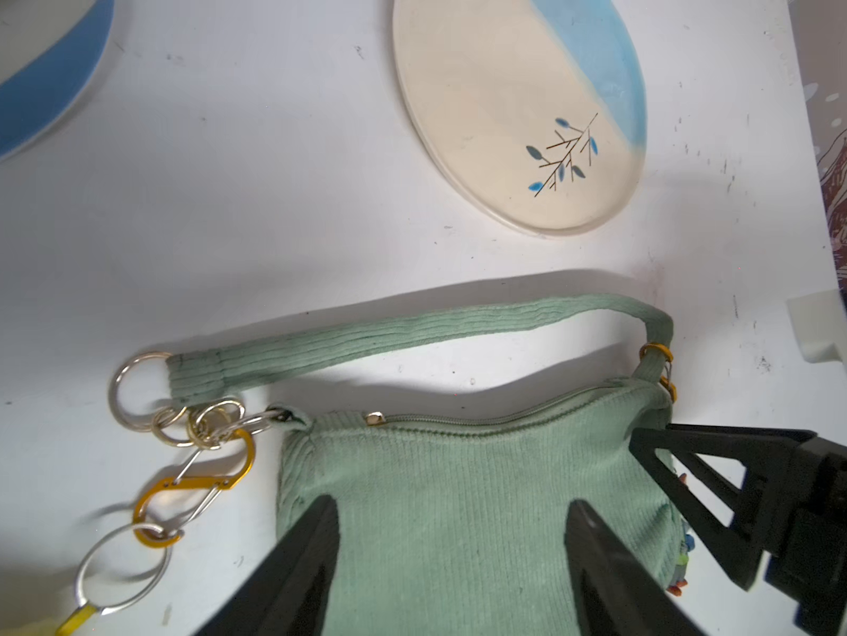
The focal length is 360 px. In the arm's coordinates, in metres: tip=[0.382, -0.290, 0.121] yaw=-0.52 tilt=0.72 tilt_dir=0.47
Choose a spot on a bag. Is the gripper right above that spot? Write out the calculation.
Bag: pixel (452, 493)
Going straight down, the gripper lands at: (374, 440)
Error right in the picture ≈ 0.043 m
Error up in the picture ≈ -0.031 m
Picture right, in the arm's axes = (cos(yaw), sin(yaw)) = (cos(-0.52), sin(-0.52)) = (0.868, -0.497)
Picture up, in the arm's axes = (-sin(yaw), cos(yaw)) = (0.497, 0.868)
Move = error right * picture right + error up * picture up = 0.043 * (0.868, -0.497) + (-0.031) * (0.497, 0.868) = (0.022, -0.048) m
New position = tip + move = (0.382, -0.290) + (0.022, -0.048) = (0.404, -0.338) m
Length of the move = sqrt(0.022^2 + (-0.048)^2) = 0.053 m
Lined up (within 0.02 m)? 0.053 >= 0.02, so no
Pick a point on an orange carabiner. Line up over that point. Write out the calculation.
Orange carabiner: pixel (215, 484)
Going straight down, the gripper lands at: (374, 440)
Error right in the picture ≈ -0.068 m
Error up in the picture ≈ -0.015 m
Picture right, in the arm's axes = (cos(yaw), sin(yaw)) = (cos(-0.52), sin(-0.52)) = (0.868, -0.497)
Picture up, in the arm's axes = (-sin(yaw), cos(yaw)) = (0.497, 0.868)
Move = error right * picture right + error up * picture up = -0.068 * (0.868, -0.497) + (-0.015) * (0.497, 0.868) = (-0.066, 0.021) m
New position = tip + move = (0.382, -0.290) + (-0.066, 0.021) = (0.316, -0.269) m
Length of the move = sqrt((-0.066)^2 + 0.021^2) = 0.069 m
Already lined up (within 0.02 m)? 0.069 >= 0.02, so no
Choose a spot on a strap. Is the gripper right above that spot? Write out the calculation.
Strap: pixel (205, 374)
Going straight down, the gripper lands at: (374, 440)
Error right in the picture ≈ -0.074 m
Error up in the picture ≈ 0.031 m
Picture right, in the arm's axes = (cos(yaw), sin(yaw)) = (cos(-0.52), sin(-0.52)) = (0.868, -0.497)
Picture up, in the arm's axes = (-sin(yaw), cos(yaw)) = (0.497, 0.868)
Move = error right * picture right + error up * picture up = -0.074 * (0.868, -0.497) + 0.031 * (0.497, 0.868) = (-0.049, 0.064) m
New position = tip + move = (0.382, -0.290) + (-0.049, 0.064) = (0.333, -0.226) m
Length of the move = sqrt((-0.049)^2 + 0.064^2) = 0.081 m
Lined up (within 0.02 m)? 0.081 >= 0.02, so no
